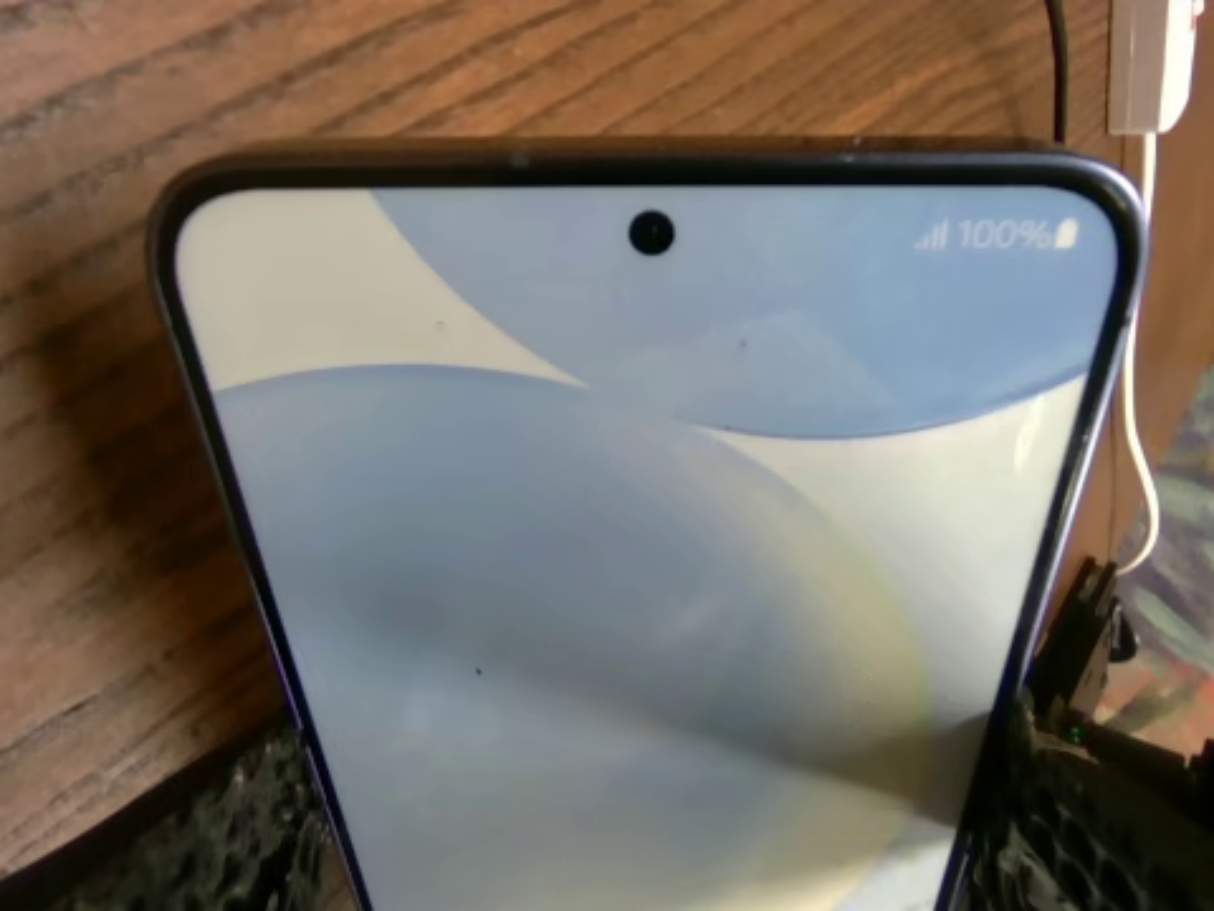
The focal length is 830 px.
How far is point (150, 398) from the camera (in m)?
0.109
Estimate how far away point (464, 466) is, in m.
0.069
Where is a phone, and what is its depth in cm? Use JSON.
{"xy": [651, 401], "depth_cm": 6.5}
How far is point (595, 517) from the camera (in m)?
0.071
